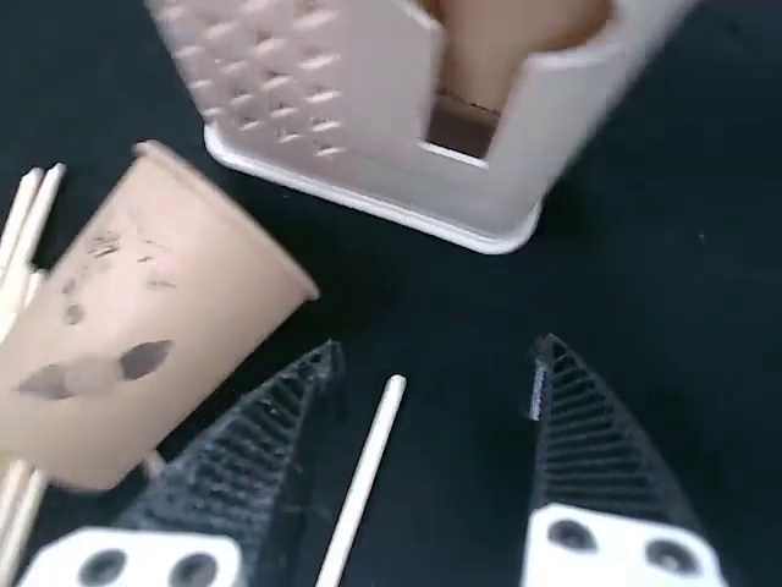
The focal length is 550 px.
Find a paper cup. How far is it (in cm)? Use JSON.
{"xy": [172, 284], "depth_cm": 15.0}
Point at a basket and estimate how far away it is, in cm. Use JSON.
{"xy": [315, 97], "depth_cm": 17.5}
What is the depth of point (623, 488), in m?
0.088
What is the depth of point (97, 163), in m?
0.228
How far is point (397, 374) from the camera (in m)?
0.206
